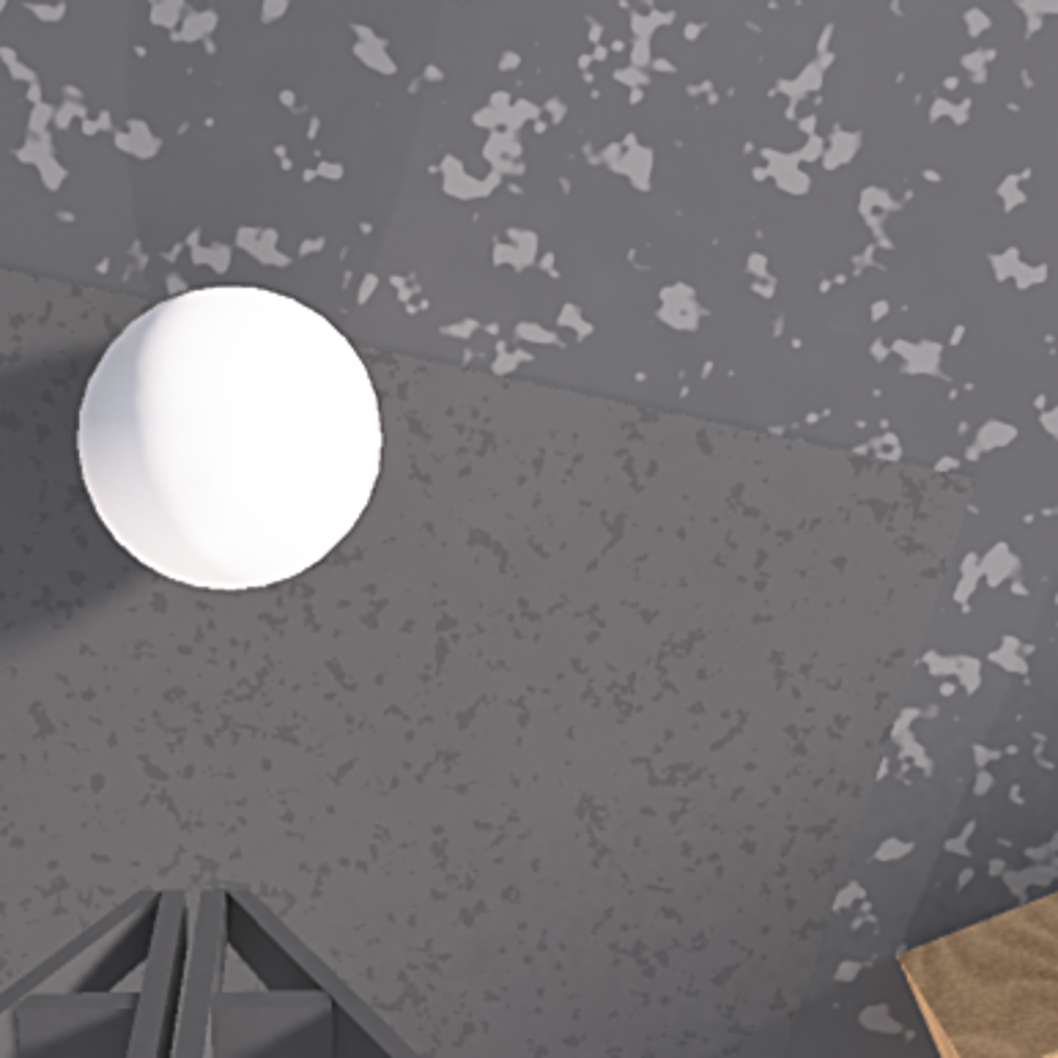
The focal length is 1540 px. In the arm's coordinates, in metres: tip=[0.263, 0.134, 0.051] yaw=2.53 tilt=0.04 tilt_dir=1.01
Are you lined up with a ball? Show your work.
Ball: at (228, 437)
Spot straight below the gripper: (250, 528)
Error right in the image ≈ -0.002 m
Error up in the image ≈ 0.012 m
Image right, in the arm's axes = (cos(yaw), sin(yaw)) = (cos(2.53), sin(2.53)) = (-0.819, 0.574)
Image up, in the arm's axes = (-sin(yaw), cos(yaw)) = (-0.574, -0.819)
Move = error right × image right + error up × image up = -0.002 × (-0.819, 0.574) + 0.012 × (-0.574, -0.819) = (-0.005, -0.011) m
Goal = tip + move = (0.263, 0.134) + (-0.005, -0.011) = (0.258, 0.123) m
Distance to move = √((-0.005)² + (-0.011)²) = 0.012 m
Lined up (within 0.02 m)? 0.012 < 0.02, so yes
